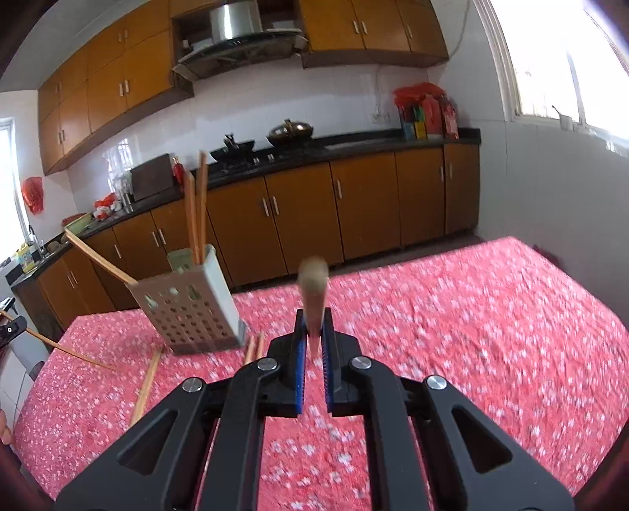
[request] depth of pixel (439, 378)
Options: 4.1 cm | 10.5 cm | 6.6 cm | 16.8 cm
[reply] 6.6 cm
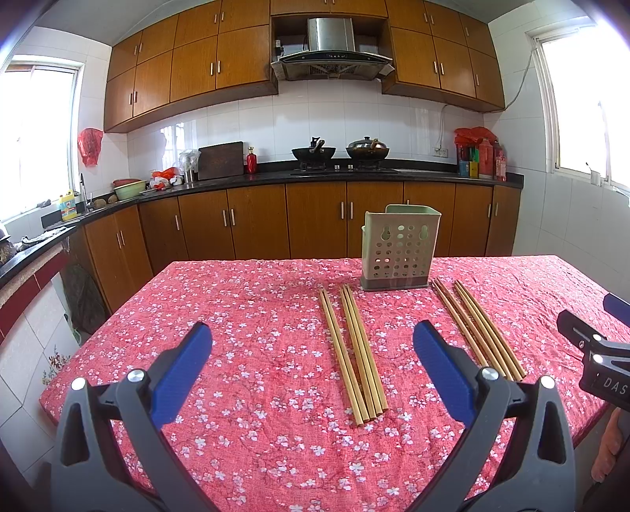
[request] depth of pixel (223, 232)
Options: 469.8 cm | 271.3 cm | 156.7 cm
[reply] 156.7 cm
